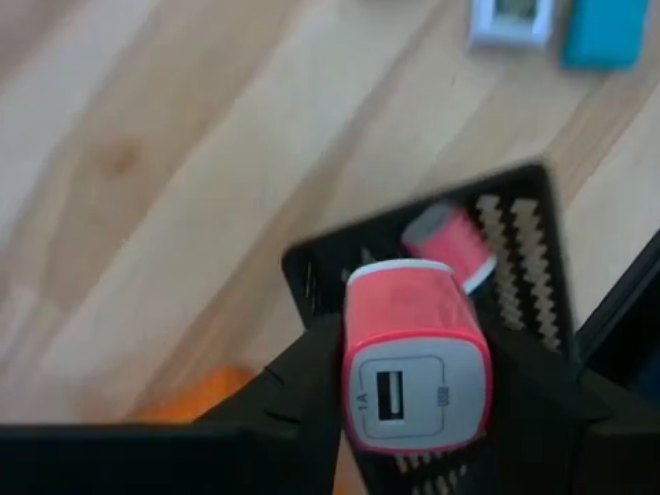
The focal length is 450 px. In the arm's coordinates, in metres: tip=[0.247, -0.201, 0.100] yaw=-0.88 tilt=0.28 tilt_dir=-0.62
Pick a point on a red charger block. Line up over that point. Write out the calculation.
Red charger block: at (411, 356)
Where the gripper would land: (412, 329)
Offset right in the picture ≈ -0.009 m
Offset up in the picture ≈ 0.008 m, ignoring height (the point only appears below the landing spot because of the viewpoint)
Picture right, in the arm's axes = (cos(yaw), sin(yaw)) = (cos(-0.88), sin(-0.88)) = (0.637, -0.771)
Picture up, in the arm's axes = (-sin(yaw), cos(yaw)) = (0.771, 0.637)
Move = offset right * picture right + offset up * picture up = -0.009 * (0.637, -0.771) + 0.008 * (0.771, 0.637) = (0.000, 0.012) m
New position = tip + move = (0.247, -0.201) + (0.000, 0.012) = (0.247, -0.189) m
Length of the move = sqrt(0.000^2 + 0.012^2) = 0.012 m
Lined up already (within 0.02 m)? 0.012 < 0.02, so yes
